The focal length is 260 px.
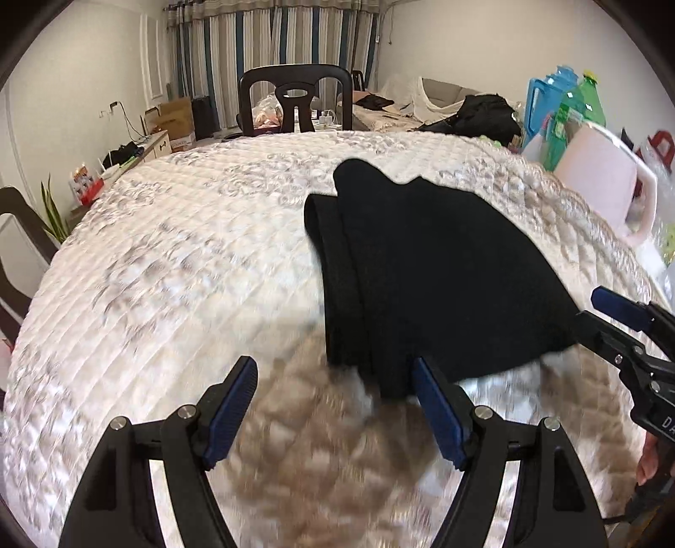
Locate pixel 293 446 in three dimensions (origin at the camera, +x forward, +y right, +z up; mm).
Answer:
(127, -23, -89)

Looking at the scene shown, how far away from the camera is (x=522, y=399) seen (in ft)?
0.469

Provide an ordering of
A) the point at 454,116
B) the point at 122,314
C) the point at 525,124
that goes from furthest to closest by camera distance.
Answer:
the point at 454,116
the point at 525,124
the point at 122,314

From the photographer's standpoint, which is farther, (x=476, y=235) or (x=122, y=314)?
(x=476, y=235)

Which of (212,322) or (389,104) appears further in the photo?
(389,104)

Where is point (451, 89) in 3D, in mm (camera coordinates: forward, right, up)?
(1764, 1137, 1955)

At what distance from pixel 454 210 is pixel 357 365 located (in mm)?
187

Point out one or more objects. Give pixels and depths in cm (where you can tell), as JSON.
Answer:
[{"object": "blue container", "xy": [548, 105]}, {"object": "dark chair", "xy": [295, 97], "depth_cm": 70.6}, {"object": "black pants", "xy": [443, 274], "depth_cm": 18.4}, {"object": "white quilted table cover", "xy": [190, 252], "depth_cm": 22.8}]

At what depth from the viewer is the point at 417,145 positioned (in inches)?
17.83

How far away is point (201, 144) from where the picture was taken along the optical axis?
2.662 meters

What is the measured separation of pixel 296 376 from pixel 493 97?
179.8 cm

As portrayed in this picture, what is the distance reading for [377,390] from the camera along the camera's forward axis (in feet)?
0.501

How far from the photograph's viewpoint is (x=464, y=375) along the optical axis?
14.7 cm

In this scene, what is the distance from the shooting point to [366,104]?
8.051 ft

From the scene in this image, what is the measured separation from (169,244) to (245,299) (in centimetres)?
12.8

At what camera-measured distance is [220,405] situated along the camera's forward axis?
76 mm

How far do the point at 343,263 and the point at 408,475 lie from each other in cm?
14.5

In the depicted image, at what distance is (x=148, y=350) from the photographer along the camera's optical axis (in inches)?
6.17
